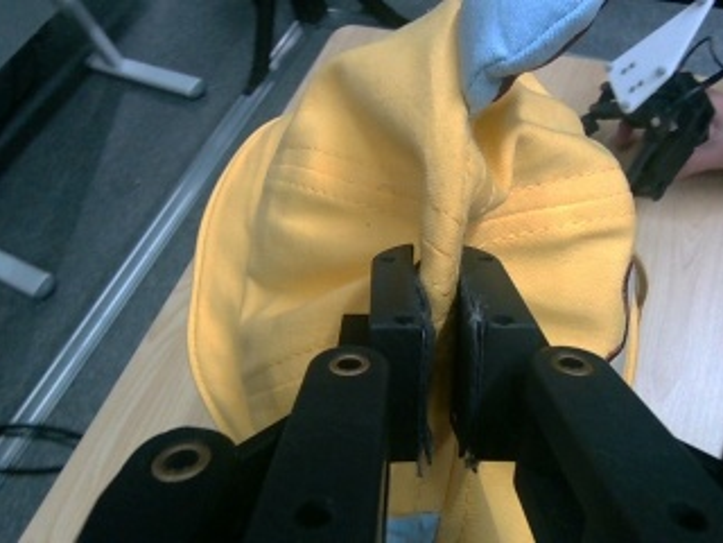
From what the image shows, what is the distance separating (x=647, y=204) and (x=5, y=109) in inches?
79.85

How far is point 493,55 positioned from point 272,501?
8.4cm

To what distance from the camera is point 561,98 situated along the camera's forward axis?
0.548 metres

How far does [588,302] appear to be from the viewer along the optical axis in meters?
0.135

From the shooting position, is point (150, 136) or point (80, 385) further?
point (150, 136)

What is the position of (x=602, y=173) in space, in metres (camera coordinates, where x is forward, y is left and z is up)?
(0.136, -0.069, 0.028)

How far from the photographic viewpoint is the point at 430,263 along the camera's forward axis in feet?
0.314

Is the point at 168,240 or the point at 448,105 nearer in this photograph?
the point at 448,105

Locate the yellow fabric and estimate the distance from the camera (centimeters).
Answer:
[439, 170], 9.5 centimeters

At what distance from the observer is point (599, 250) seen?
0.135 meters

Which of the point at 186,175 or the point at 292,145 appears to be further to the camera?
the point at 186,175

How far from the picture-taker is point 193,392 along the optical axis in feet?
1.566

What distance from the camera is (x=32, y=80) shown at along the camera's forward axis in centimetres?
178.9

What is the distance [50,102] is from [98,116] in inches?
8.86

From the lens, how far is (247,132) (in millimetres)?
1478

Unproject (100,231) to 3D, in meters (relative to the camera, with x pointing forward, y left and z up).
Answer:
(1.414, 0.732, 0.111)

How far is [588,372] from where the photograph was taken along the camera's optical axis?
6.9 cm

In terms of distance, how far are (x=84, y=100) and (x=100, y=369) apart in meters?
0.982
